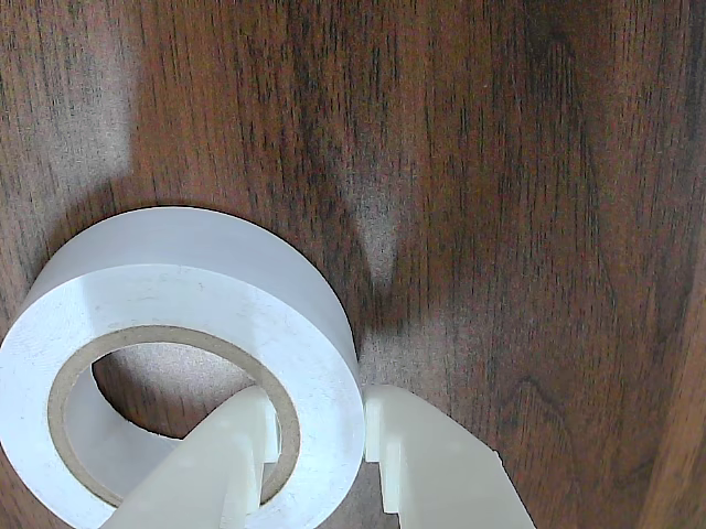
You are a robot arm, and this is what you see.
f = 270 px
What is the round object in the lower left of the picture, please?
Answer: A roll of white tape
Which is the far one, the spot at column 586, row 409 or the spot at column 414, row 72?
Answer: The spot at column 586, row 409.
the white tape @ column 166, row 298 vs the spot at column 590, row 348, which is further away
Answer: The spot at column 590, row 348.
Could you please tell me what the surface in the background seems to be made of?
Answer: Dark brown wood or wood-effect laminate
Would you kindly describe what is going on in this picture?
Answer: A roll of white tape is in the lower left, over a dark brown wood-grain surface. Two pale gripper fingers reach in from the bottom edge, one inside the roll's central hole and the other just outside it. The rest of the surface in view is clear, with some soft shadows and reflections.
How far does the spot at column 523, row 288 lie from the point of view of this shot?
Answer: ~12.8 cm.
